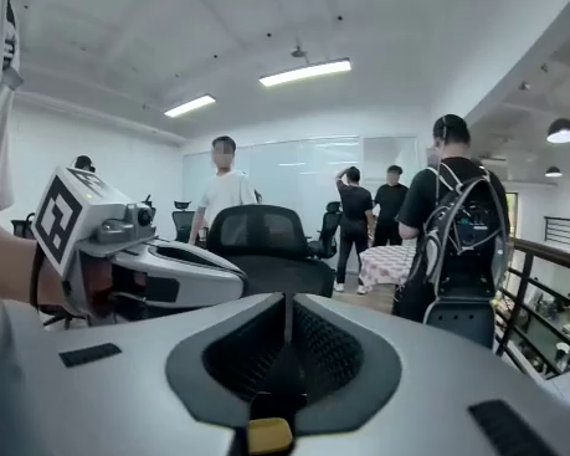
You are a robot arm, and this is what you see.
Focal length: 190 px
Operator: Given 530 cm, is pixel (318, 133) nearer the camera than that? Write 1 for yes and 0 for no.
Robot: 1
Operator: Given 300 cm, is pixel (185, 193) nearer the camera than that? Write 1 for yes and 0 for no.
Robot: 0
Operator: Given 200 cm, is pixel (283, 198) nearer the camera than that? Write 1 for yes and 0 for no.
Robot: 0
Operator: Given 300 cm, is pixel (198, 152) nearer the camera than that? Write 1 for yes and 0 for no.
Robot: 0
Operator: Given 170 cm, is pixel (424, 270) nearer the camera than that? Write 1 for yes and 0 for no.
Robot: 1
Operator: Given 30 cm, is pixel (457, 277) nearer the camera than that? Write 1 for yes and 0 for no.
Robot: 0
